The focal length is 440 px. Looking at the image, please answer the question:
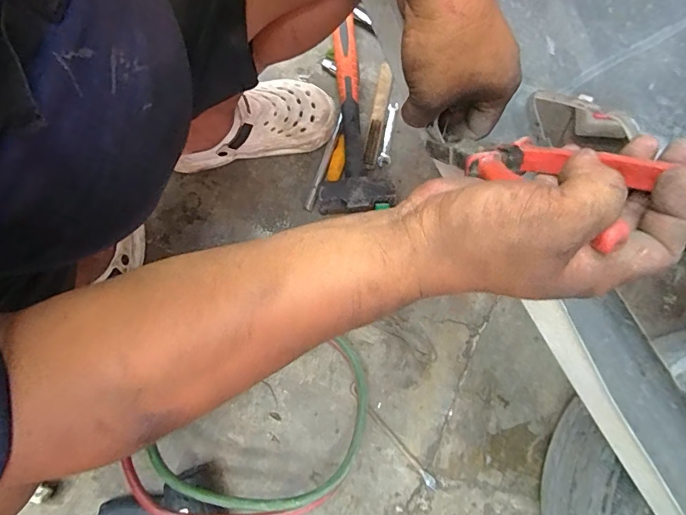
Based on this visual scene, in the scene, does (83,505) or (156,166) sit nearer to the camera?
(156,166)

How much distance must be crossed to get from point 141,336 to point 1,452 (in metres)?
0.080

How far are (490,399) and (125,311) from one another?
0.604 metres

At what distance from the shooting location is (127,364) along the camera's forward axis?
0.724ft

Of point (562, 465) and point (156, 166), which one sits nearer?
point (156, 166)

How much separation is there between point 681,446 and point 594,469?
10.5 centimetres

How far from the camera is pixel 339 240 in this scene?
0.239 metres

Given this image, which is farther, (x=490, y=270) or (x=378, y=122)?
(x=378, y=122)

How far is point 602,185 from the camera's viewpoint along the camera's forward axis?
0.195 metres

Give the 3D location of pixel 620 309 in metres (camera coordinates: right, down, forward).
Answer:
(0.289, 0.055, 0.455)

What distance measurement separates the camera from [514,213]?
19.5 centimetres

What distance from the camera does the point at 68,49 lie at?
251 millimetres

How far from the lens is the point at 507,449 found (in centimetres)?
67.3

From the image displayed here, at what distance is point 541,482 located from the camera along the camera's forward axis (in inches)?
25.68

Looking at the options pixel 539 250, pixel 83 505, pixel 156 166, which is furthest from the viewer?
pixel 83 505

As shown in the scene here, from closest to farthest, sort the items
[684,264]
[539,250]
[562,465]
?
[539,250] < [562,465] < [684,264]

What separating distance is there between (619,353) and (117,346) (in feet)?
1.593

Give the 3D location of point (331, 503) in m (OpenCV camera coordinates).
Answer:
(-0.017, 0.370, 0.657)

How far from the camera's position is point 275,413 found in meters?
0.684

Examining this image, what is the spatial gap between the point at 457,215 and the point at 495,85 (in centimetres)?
15.1

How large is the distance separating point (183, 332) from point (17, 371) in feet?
0.269

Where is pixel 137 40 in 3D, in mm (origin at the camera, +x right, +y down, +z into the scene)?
(-135, -143, 287)

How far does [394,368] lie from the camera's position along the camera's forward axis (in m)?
0.694
